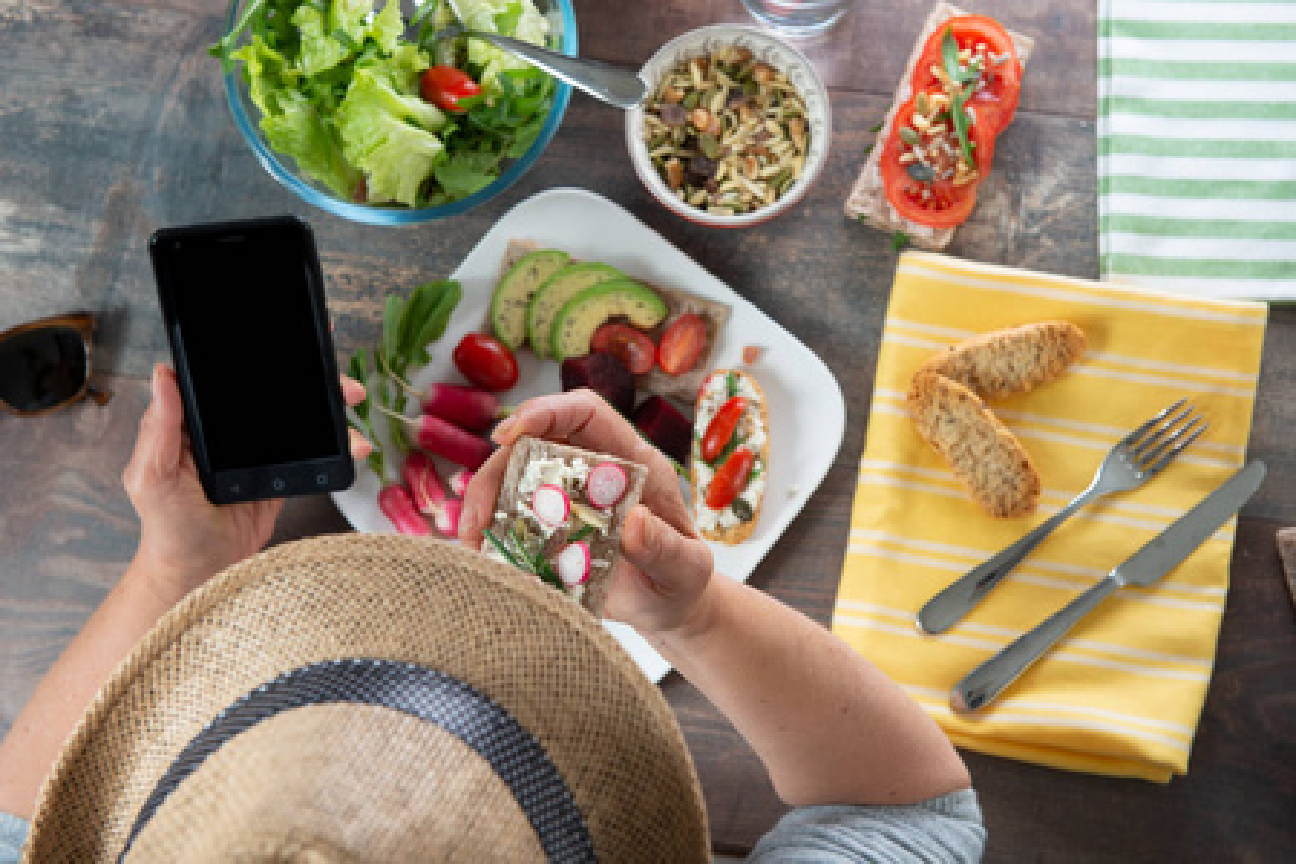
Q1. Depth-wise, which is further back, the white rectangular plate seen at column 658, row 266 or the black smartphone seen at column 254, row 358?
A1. the white rectangular plate

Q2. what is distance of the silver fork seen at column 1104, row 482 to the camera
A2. 95.4 centimetres

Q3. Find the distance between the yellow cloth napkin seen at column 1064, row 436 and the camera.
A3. 96.4 centimetres

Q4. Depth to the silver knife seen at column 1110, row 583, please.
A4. 94.8 centimetres

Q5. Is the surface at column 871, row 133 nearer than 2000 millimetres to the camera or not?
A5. yep

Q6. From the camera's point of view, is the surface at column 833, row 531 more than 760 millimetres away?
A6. yep

